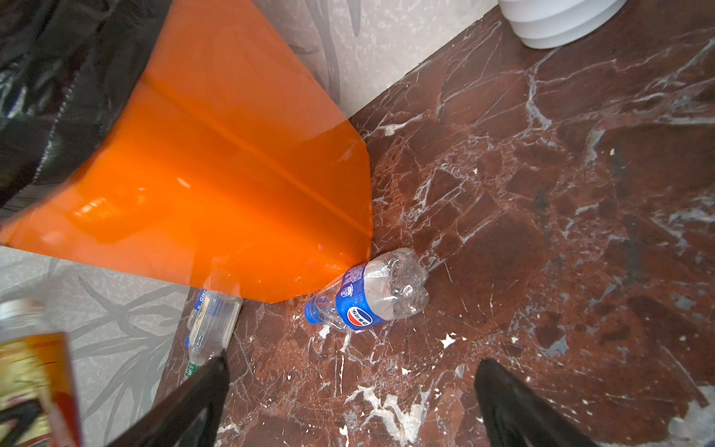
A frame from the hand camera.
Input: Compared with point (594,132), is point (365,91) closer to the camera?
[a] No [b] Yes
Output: [a] No
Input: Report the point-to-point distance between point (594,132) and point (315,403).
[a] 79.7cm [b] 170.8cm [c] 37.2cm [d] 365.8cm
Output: [c] 37.2cm
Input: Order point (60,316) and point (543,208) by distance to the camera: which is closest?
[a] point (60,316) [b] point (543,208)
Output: [b] point (543,208)
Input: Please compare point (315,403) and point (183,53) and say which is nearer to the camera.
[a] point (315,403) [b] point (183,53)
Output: [b] point (183,53)
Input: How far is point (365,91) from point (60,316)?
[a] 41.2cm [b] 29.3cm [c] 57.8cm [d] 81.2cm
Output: [d] 81.2cm
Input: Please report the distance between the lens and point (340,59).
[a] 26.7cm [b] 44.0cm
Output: [b] 44.0cm
